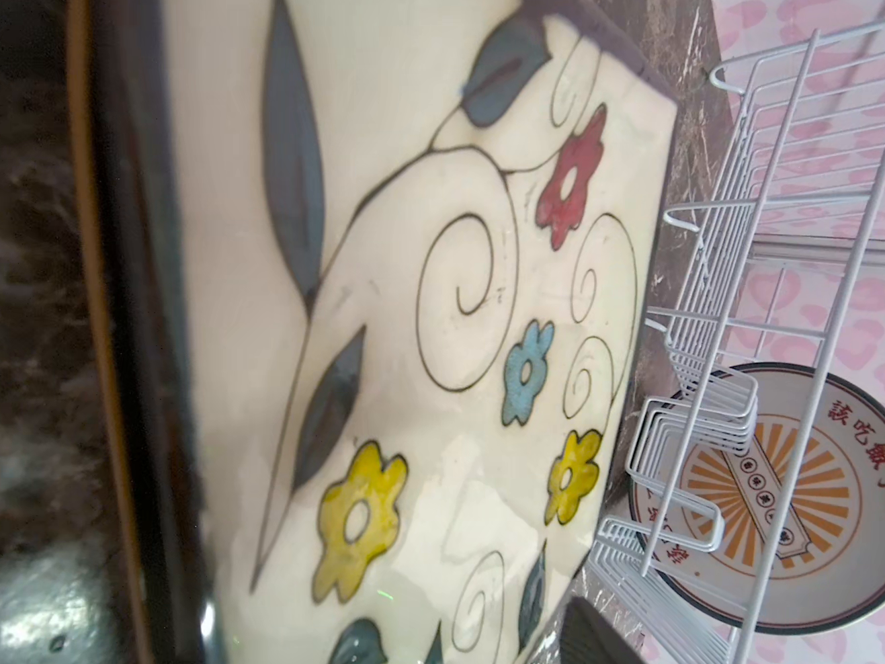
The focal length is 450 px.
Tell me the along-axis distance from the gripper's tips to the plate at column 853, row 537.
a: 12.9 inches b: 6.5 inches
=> b
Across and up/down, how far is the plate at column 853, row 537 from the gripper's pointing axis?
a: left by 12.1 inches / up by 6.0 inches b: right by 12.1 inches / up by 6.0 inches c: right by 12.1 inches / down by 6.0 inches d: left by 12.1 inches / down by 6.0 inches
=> c
